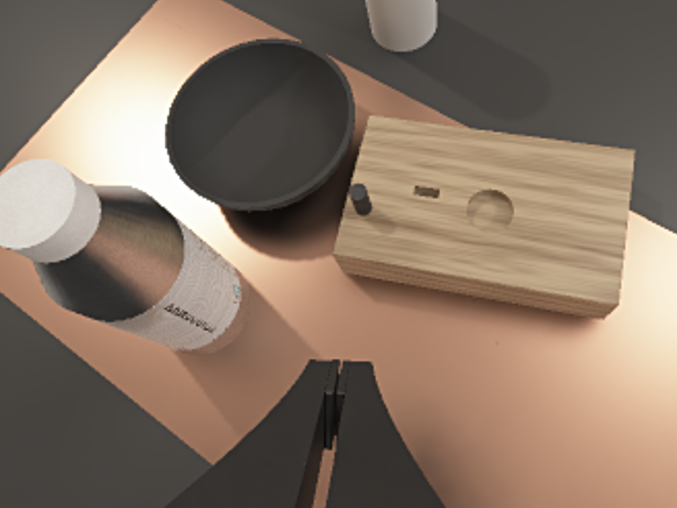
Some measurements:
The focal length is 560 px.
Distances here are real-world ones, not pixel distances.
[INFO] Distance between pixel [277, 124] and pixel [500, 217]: 14 centimeters
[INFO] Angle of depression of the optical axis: 67 deg
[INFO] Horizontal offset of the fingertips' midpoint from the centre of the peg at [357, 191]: 9 centimeters
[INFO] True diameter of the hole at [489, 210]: 2 centimeters
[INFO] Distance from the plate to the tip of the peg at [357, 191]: 2 centimeters
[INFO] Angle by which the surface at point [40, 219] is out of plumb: 90 deg
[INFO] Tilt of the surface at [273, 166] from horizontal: 0 deg
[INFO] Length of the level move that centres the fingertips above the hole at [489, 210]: 10 centimeters
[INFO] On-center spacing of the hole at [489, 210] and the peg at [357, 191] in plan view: 6 centimeters
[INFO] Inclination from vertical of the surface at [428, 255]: 90 deg
